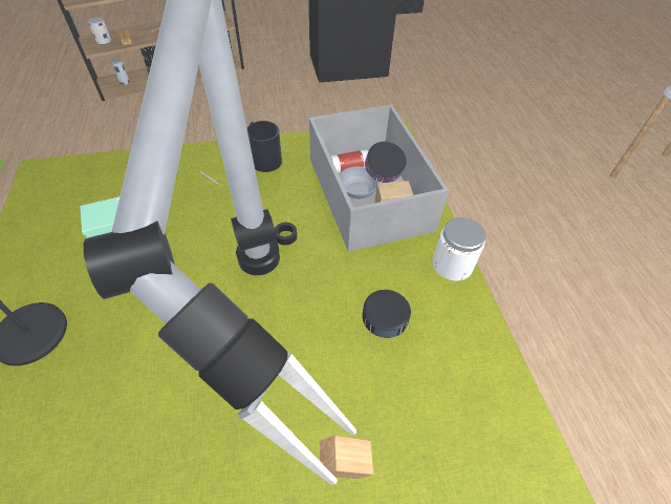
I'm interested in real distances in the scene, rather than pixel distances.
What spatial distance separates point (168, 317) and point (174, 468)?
33.6 centimetres

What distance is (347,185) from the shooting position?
3.304 ft

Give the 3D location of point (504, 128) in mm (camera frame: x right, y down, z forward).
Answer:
(907, -660, 2331)

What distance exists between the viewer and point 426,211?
871 mm

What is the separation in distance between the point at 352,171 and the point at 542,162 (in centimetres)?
154.4

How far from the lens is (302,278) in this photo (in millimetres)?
852

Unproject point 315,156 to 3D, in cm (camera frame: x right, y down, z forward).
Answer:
(-4.7, -22.0, 101.0)

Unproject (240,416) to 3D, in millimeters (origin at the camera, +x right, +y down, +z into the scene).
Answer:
(-95, 165, 437)

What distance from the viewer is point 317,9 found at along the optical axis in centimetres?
227.4

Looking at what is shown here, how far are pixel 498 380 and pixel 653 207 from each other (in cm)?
177.1

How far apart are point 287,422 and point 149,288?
0.365 metres

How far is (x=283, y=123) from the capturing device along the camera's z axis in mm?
2316

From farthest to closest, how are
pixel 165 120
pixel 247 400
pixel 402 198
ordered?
pixel 402 198 > pixel 165 120 > pixel 247 400

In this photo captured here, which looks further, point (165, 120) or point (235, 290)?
point (235, 290)

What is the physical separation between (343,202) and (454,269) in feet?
0.811

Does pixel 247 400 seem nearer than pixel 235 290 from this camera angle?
Yes

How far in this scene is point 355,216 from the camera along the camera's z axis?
0.818 m

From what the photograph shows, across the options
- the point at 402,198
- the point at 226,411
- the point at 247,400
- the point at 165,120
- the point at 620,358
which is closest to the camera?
the point at 247,400

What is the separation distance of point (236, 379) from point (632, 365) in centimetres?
158.2

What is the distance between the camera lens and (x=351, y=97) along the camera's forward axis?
248.3cm

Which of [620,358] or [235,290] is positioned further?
[620,358]

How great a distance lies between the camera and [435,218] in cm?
90.0

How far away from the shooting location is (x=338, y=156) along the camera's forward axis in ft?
3.308
